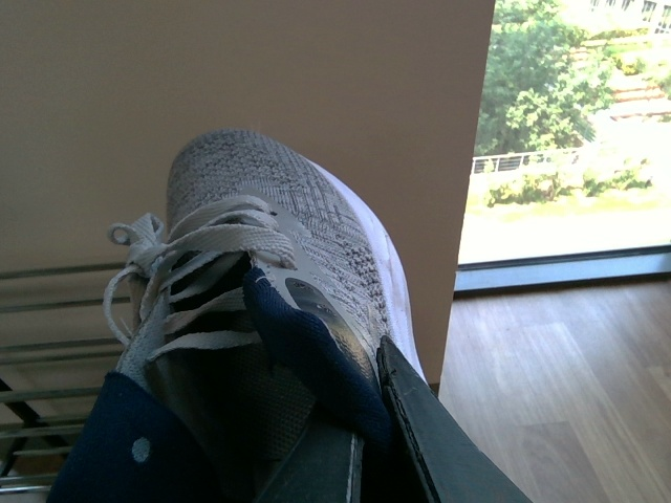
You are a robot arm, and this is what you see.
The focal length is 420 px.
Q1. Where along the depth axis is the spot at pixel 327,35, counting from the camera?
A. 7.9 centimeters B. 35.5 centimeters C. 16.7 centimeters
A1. B

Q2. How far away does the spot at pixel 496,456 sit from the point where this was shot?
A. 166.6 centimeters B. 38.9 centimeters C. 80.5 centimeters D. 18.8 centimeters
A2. C

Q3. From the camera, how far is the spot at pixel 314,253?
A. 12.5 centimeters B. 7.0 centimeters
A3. A

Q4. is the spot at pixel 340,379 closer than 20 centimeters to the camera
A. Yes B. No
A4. A

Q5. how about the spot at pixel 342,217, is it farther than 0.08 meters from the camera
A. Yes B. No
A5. A

